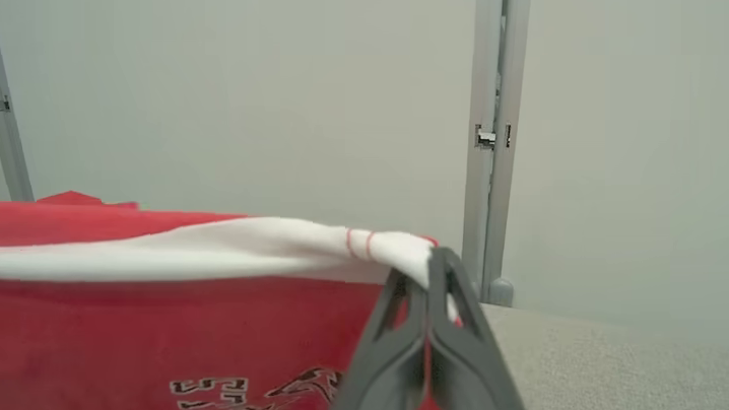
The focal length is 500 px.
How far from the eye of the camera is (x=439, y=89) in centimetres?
74.8

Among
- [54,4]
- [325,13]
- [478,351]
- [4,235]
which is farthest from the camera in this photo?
[54,4]

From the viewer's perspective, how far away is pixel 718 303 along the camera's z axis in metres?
0.699

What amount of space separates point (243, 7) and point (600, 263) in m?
0.699

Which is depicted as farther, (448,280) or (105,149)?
(105,149)

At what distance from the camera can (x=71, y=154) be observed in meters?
1.055

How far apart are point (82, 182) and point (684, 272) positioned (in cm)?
111.1

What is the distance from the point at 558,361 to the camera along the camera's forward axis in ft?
1.294

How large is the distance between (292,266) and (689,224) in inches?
29.49

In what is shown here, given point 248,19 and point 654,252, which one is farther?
point 248,19

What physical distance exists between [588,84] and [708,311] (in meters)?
0.394

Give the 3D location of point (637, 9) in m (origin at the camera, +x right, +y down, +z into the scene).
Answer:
(0.362, -0.260, 0.634)

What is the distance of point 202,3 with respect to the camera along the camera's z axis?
2.790 ft

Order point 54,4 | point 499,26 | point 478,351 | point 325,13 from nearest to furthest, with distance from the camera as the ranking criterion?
point 478,351 < point 499,26 < point 325,13 < point 54,4

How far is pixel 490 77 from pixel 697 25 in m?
0.275

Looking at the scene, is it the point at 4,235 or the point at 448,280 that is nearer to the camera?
the point at 448,280

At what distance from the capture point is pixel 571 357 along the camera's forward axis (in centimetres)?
40.1

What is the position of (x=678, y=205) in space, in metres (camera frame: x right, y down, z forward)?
(0.456, 0.000, 0.682)

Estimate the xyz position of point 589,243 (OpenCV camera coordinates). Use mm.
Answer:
(350, 59, 744)

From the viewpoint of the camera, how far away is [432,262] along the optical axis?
0.323 feet

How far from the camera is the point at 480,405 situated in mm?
67

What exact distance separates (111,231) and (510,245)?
0.724 metres

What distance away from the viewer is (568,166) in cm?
72.4
